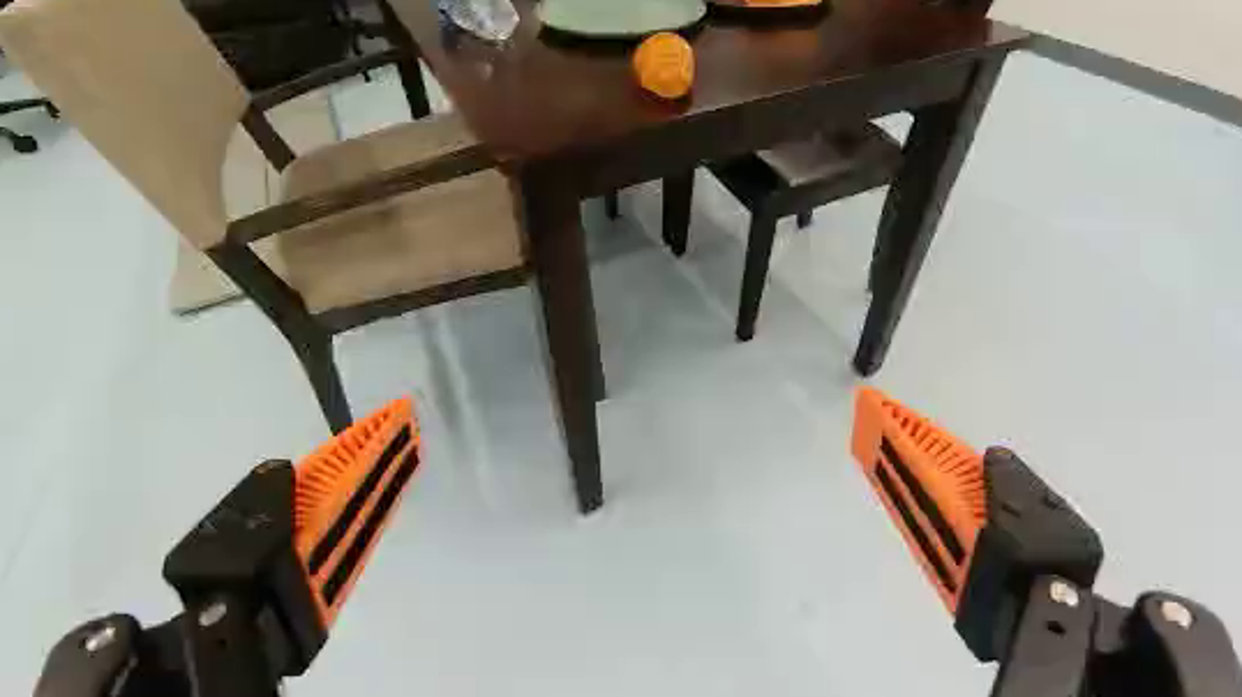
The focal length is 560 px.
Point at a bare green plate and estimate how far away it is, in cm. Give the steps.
Location: (610, 10)
Edges: (536, 12), (705, 12)
Size in pixels = 705 - 536 = 169 px
Real size ≈ 24.8 cm
Depth = focal length × real size / size in pixels = 560 × 24.8 / 169 = 82.2 cm
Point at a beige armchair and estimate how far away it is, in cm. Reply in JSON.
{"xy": [395, 218], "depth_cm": 89.2}
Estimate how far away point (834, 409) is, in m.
1.13
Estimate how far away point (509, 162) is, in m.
0.52
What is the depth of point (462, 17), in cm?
75.6
